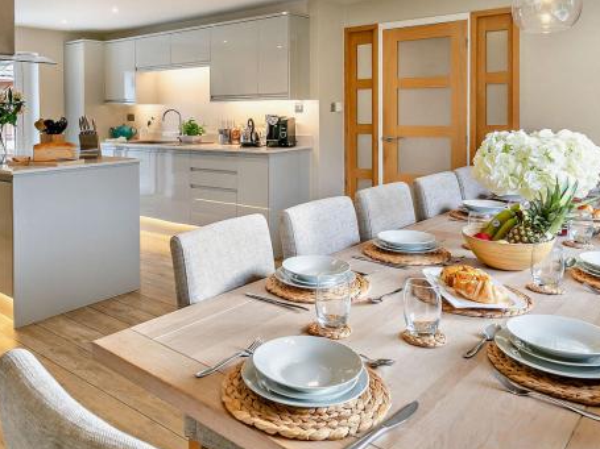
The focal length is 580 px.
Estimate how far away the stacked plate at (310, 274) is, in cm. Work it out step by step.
Endpoints: (276, 272), (352, 271)
Physical size ≈ 21.7 cm
Size in the image = √((352 - 276)² + (272 - 271)²) = 76 px
Distance from the camera = focal length · physical size / size in the image = 580 · 21.7 / 76 = 165.6 cm
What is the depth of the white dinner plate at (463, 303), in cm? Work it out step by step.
Endpoints: (427, 281), (526, 301)
Physical size ≈ 25.9 cm
Size in the image = √((526 - 427)² + (301 - 281)²) = 101 px
Distance from the camera = focal length · physical size / size in the image = 580 · 25.9 / 101 = 148.7 cm
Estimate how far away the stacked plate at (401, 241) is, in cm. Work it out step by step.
Endpoints: (372, 241), (437, 241)
Physical size ≈ 22.8 cm
Size in the image = 437 - 372 = 65 px
Distance from the camera = focal length · physical size / size in the image = 580 · 22.8 / 65 = 203.4 cm
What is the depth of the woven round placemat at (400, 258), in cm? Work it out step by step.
Endpoints: (360, 252), (451, 260)
Physical size ≈ 30.6 cm
Size in the image = √((451 - 360)² + (260 - 252)²) = 91 px
Distance from the camera = focal length · physical size / size in the image = 580 · 30.6 / 91 = 195.0 cm
